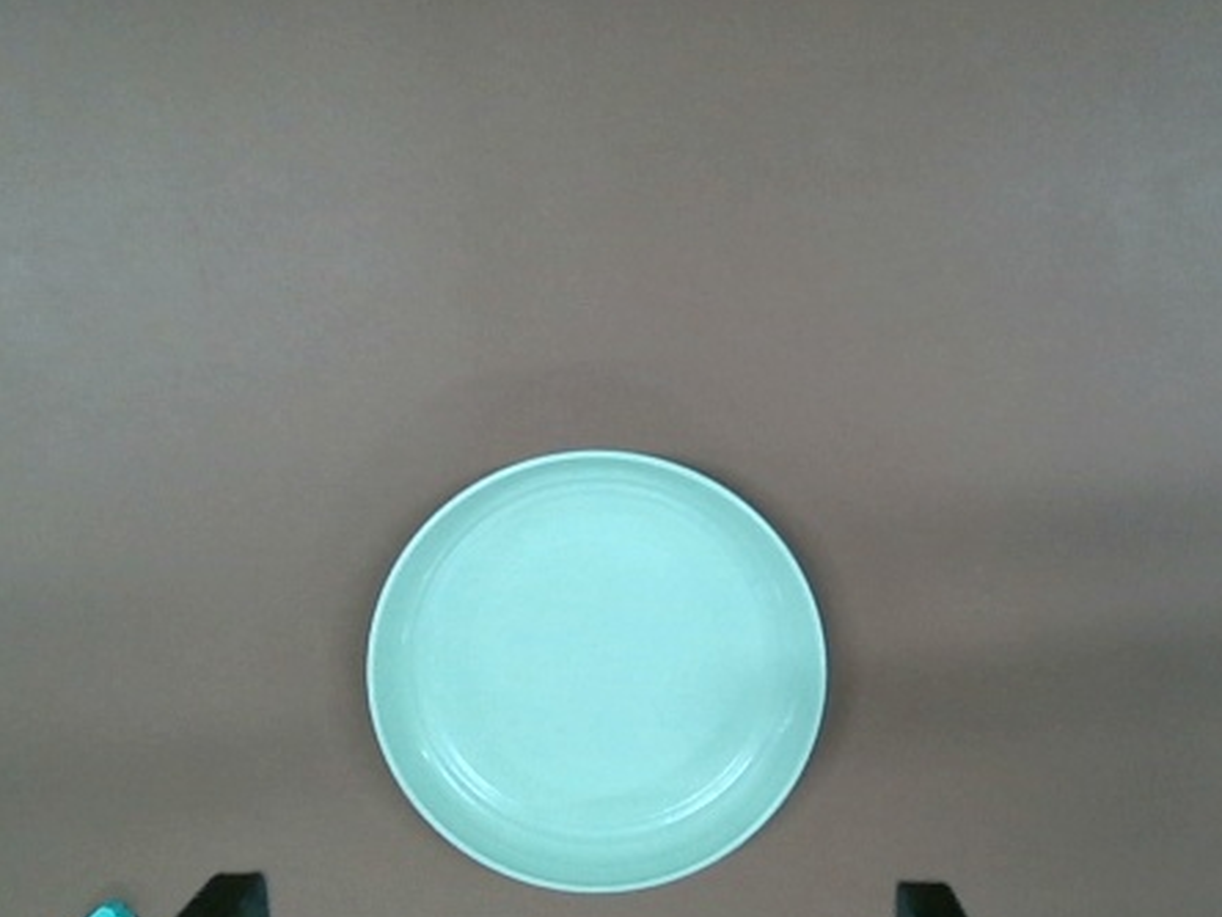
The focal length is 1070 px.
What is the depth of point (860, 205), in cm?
45.6
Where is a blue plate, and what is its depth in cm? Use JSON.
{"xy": [595, 648], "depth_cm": 48.0}
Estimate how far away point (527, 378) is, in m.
0.47
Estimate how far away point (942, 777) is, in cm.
49.2
